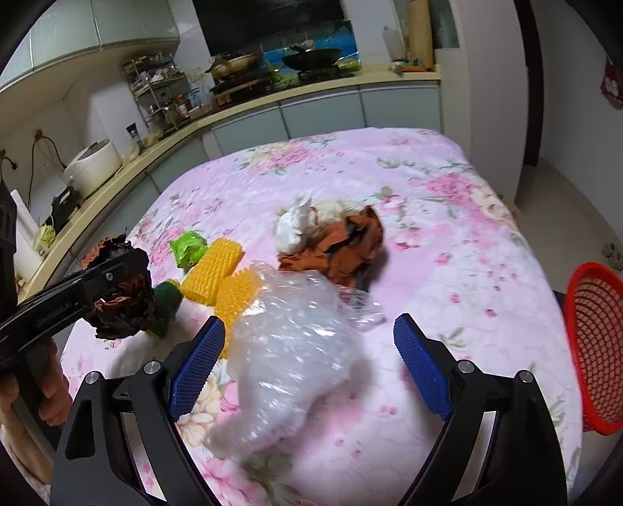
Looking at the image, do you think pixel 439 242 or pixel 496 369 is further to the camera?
pixel 439 242

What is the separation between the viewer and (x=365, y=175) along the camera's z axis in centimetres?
31.6

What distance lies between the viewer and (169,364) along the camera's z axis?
72 millimetres

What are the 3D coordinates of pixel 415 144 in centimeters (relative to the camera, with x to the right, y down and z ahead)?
(19.4, -20.5, 37.5)

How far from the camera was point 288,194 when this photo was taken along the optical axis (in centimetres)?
33.5

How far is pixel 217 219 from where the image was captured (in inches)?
13.30

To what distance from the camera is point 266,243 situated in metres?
0.27

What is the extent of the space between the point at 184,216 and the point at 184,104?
1306 mm

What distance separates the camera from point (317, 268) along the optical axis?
17.1 cm

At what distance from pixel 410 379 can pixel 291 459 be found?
0.09 m

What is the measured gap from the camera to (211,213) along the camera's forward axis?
14.12 inches

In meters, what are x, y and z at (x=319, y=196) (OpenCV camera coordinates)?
(0.014, -0.078, 0.308)

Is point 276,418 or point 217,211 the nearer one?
point 276,418

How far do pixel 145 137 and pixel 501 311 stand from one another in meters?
1.50

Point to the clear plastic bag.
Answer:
[296, 350]

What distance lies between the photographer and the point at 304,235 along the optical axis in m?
0.18

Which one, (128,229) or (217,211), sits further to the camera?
(128,229)

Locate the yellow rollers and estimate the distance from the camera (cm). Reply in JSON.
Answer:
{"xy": [217, 272], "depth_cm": 23.2}

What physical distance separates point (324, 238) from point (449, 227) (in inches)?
5.12

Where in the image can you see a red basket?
[595,350]
